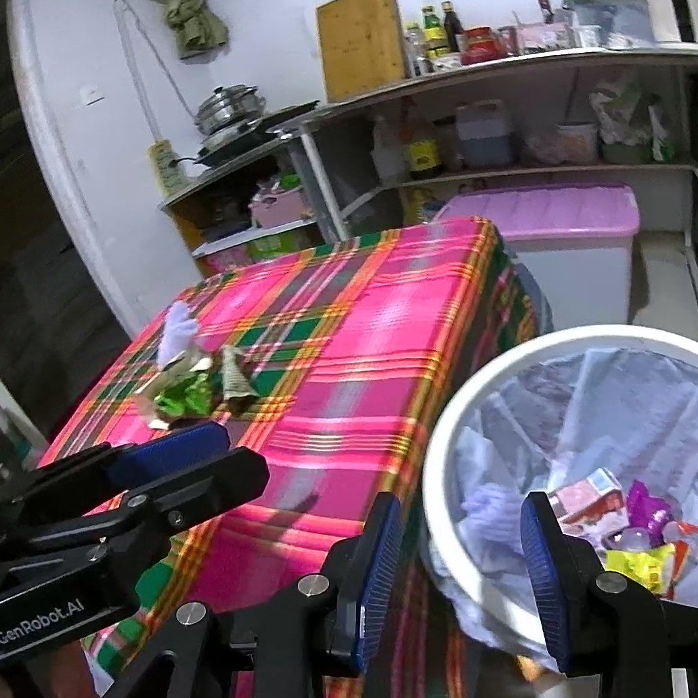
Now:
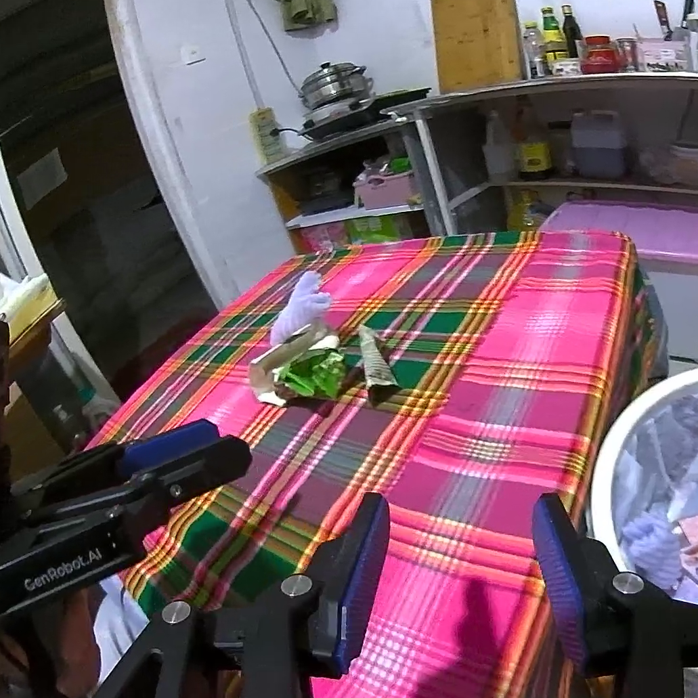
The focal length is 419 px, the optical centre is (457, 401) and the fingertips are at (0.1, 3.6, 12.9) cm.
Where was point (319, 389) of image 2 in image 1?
[191, 409]
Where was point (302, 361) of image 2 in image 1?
[175, 385]
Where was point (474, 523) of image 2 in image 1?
[307, 511]
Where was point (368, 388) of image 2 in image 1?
[228, 401]
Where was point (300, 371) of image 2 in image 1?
[174, 394]
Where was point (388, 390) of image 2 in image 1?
[248, 401]
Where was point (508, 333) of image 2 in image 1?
[354, 331]
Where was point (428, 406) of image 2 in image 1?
[278, 410]
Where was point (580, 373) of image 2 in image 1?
[413, 358]
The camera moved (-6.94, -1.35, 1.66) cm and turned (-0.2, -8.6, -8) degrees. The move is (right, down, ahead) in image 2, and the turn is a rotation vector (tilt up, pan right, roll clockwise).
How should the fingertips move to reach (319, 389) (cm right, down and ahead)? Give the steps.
Match in image 1: (191, 409)
Lens distortion: too large to triangulate
Depth ≈ 32.6 cm
Right of the camera ≈ -11.1 cm
Down from the camera ≈ -1.0 cm
From the fingertips = (right, down, depth) - fingertips = (-11.1, -1.0, 32.6) - (0.1, 3.6, 12.9) = (-11.2, -4.6, 19.7) cm
Between the fingers? no
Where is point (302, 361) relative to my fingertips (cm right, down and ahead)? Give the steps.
Match in image 1: (175, 385)
Lens distortion: too large to triangulate
Depth ≈ 32.7 cm
Right of the camera ≈ -12.8 cm
Down from the camera ≈ -3.4 cm
From the fingertips = (right, down, depth) - fingertips = (-12.8, -3.4, 32.7) - (0.1, 3.6, 12.9) = (-12.9, -7.0, 19.8) cm
Between the fingers? no
